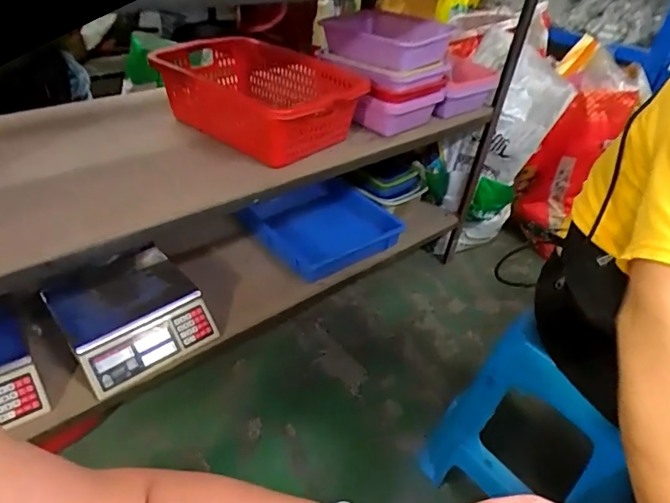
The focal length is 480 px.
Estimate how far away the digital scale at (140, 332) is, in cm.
110.2
